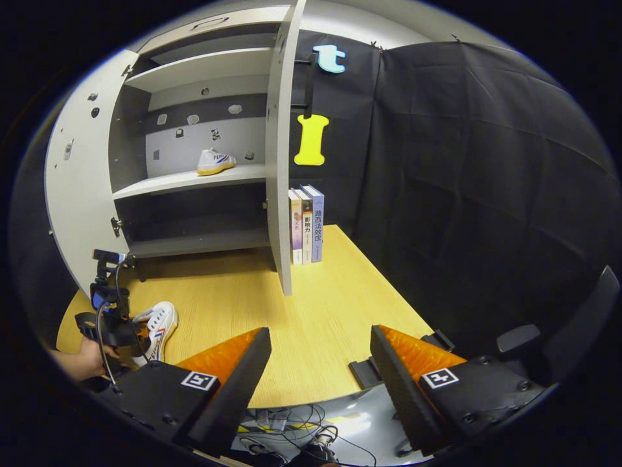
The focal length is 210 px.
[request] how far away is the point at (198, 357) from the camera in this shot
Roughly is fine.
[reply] about 9 centimetres
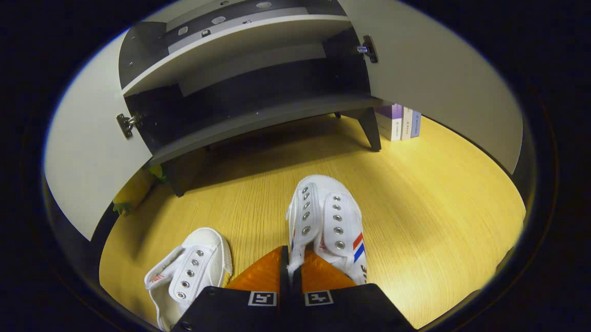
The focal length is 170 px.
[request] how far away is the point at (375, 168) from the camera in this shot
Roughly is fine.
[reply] about 29 centimetres
